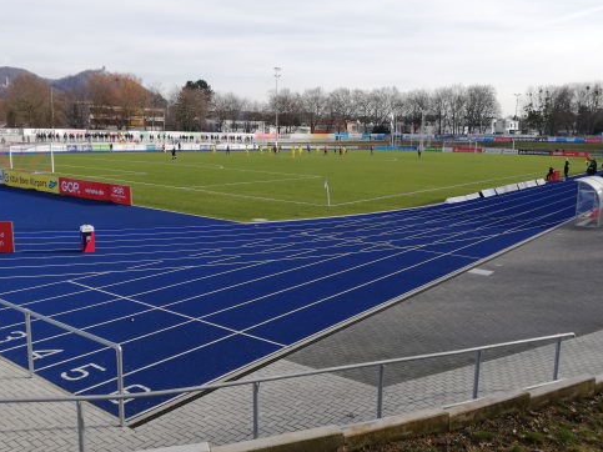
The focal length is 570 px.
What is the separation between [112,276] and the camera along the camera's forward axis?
16.0 m

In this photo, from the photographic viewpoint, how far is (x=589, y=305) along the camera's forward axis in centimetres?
1419

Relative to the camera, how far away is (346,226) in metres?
24.5

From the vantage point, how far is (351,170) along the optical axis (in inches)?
2152

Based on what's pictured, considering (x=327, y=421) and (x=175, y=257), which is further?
(x=175, y=257)

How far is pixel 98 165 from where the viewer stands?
55.6 meters

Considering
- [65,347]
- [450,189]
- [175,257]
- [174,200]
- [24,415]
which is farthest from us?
[450,189]

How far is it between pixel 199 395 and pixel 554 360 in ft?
18.7

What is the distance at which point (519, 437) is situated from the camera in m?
6.91

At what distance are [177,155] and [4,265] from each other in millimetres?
58674

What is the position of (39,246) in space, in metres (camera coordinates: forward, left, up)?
(20.19, 9.35, -0.74)

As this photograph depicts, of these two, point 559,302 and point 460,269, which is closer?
point 559,302

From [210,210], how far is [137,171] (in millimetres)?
23563

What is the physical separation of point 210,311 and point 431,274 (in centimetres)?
716

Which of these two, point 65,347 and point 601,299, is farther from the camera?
point 601,299

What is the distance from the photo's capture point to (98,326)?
12.0 meters

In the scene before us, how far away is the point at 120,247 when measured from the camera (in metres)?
20.1

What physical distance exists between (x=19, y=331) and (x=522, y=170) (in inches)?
2162

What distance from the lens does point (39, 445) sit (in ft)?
22.6

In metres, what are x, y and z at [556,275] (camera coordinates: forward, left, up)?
(17.22, -7.60, -1.48)

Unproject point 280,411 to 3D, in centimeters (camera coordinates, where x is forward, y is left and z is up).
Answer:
(792, 30, -258)

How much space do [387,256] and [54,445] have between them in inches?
536

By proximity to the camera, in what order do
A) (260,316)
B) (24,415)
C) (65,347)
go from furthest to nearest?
1. (260,316)
2. (65,347)
3. (24,415)
